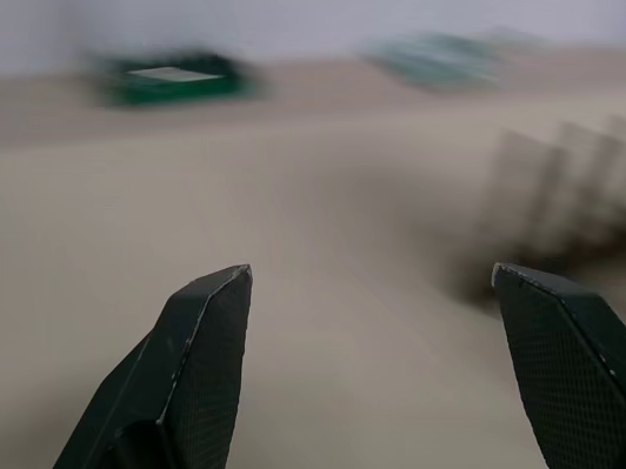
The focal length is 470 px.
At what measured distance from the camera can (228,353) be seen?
0.280 feet

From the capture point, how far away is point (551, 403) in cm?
7.6

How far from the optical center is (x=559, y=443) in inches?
2.89

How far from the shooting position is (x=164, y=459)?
0.196ft

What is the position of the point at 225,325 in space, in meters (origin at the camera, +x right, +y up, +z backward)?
(-0.016, -0.016, -0.084)

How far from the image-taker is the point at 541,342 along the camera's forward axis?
8.0cm

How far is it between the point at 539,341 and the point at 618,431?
0.90 inches

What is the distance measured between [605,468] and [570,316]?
0.022 metres

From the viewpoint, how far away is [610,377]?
61 mm

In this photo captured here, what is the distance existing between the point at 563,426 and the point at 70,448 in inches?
2.85

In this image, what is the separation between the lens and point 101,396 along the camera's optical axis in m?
0.064

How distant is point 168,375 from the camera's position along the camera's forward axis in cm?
6.3

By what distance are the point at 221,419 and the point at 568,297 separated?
0.061 metres

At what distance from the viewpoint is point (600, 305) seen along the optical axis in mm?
72

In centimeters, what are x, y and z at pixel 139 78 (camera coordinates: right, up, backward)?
(-16.7, 15.1, -45.2)

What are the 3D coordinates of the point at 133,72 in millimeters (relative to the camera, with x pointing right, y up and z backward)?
(-175, 159, -459)
